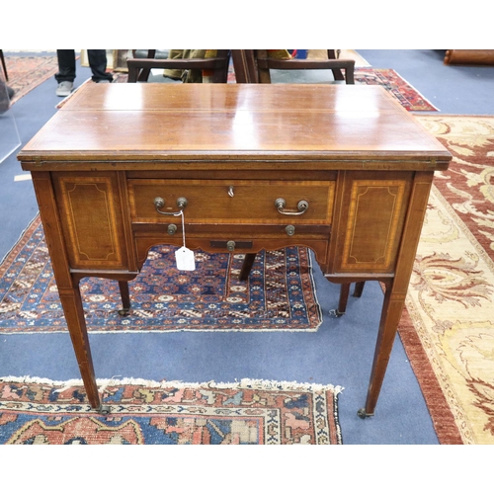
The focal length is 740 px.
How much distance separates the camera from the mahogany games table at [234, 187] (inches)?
65.4
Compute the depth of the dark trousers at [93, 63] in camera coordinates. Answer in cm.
463.5
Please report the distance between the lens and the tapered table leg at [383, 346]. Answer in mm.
1878
